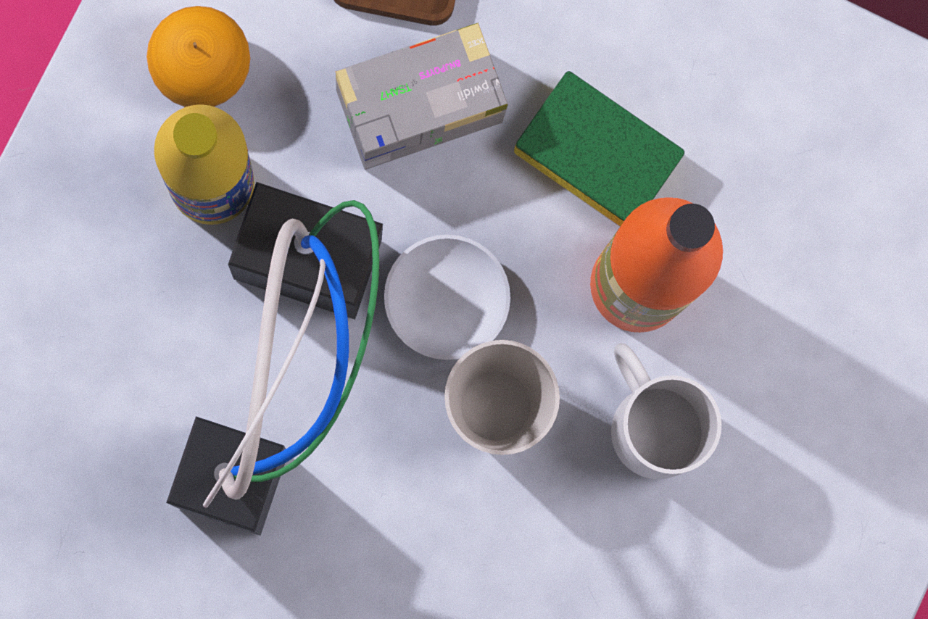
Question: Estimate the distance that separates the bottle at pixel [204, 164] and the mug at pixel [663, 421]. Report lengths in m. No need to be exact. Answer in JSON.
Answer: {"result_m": 0.4}

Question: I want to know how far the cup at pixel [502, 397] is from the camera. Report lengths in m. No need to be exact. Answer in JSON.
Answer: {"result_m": 1.9}

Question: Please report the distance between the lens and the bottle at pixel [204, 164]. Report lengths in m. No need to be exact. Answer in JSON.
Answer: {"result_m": 1.7}

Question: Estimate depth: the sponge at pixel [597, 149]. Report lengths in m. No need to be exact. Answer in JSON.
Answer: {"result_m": 1.9}

